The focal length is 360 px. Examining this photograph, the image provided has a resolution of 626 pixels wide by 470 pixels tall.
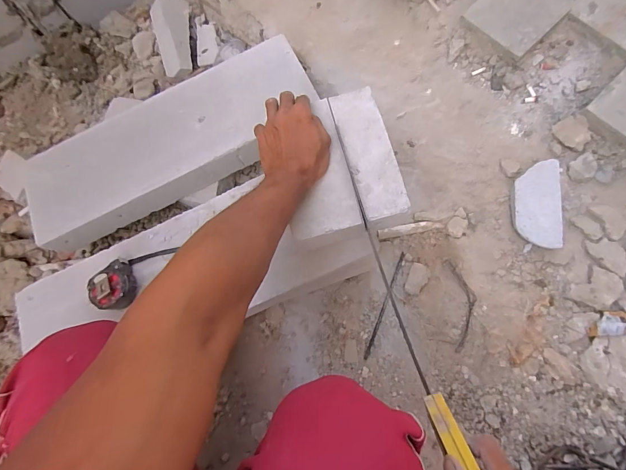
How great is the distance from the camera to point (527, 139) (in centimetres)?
66.7

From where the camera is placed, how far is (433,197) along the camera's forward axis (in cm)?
67.3

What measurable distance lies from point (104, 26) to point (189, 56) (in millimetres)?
263

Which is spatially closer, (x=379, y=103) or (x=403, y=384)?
(x=403, y=384)

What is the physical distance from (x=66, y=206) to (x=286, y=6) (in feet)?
2.071

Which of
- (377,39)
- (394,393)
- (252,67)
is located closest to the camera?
(394,393)

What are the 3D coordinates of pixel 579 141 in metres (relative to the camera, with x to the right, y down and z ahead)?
(0.485, -0.171, 0.630)

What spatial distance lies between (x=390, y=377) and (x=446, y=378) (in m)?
0.091

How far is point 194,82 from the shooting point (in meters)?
0.711

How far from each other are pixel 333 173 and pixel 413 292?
283mm

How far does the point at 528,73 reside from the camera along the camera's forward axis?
0.690 m

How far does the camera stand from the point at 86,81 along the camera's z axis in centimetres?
89.1

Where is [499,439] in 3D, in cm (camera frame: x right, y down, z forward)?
(28.7, 31.1, 55.3)

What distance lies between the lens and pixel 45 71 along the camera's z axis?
0.910 m

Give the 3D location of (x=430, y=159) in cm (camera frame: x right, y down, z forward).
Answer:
(23.1, -14.9, 68.6)

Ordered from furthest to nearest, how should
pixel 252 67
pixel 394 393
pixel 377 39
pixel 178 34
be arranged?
pixel 178 34
pixel 377 39
pixel 252 67
pixel 394 393

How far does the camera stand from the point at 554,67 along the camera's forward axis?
68.6 cm

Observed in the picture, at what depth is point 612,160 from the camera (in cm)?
62.5

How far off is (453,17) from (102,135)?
777mm

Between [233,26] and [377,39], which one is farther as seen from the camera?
[233,26]

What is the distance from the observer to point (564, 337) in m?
0.579

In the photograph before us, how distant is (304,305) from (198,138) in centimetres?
36.9

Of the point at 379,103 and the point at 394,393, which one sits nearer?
the point at 394,393
